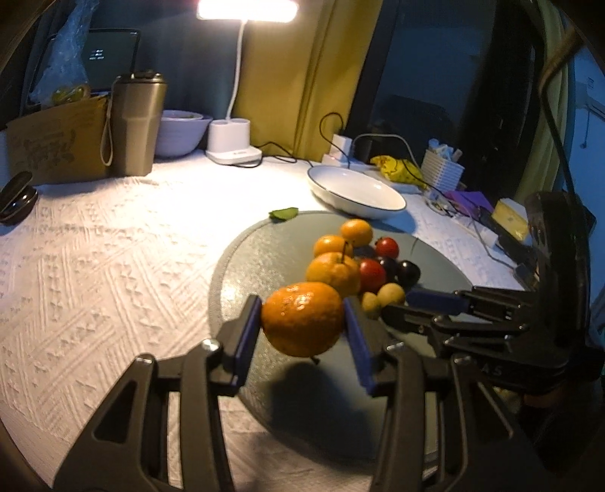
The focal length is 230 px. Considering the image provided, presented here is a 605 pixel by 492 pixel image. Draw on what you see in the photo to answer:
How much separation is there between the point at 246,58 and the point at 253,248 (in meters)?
0.41

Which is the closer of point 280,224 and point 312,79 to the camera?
point 280,224

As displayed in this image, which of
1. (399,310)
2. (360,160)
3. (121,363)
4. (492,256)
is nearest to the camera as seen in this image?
(121,363)

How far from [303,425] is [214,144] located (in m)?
0.46

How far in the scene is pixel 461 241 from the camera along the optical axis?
36.4 centimetres

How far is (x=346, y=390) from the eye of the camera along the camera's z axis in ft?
0.40

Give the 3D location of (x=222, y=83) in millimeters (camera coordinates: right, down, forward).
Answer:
(-154, -316, 354)

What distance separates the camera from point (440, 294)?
165 millimetres

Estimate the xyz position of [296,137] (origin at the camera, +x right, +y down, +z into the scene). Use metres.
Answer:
(-0.010, -0.255, 0.514)

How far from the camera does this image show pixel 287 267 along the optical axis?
0.21 m

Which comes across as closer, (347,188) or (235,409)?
(235,409)

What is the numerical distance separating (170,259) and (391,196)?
375 mm

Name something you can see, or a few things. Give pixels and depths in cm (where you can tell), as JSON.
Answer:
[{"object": "cardboard box", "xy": [57, 140]}, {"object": "round grey mat", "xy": [257, 265], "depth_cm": 20.1}]

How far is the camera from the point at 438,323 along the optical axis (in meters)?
0.12

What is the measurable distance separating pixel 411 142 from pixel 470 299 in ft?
2.30

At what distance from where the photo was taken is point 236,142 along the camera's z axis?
0.43 metres

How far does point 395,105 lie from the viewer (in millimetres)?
568

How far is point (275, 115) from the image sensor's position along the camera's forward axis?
0.46 metres
